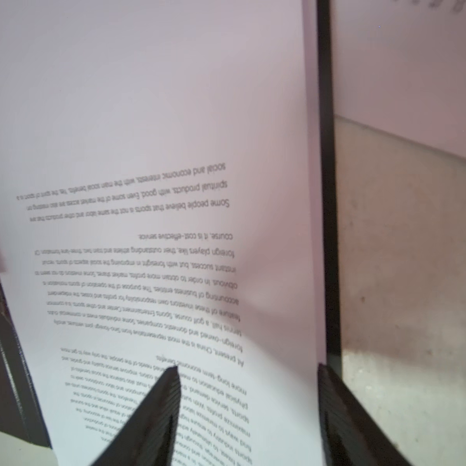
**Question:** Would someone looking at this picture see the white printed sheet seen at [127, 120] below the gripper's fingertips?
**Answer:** No.

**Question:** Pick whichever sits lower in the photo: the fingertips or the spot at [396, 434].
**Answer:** The spot at [396, 434] is lower in the photo.

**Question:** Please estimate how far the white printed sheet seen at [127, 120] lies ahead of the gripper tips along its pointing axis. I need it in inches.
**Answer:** Still 2.6 in.

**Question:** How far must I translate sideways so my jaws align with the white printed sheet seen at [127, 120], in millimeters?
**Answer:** My estimate is 51 mm to the left.

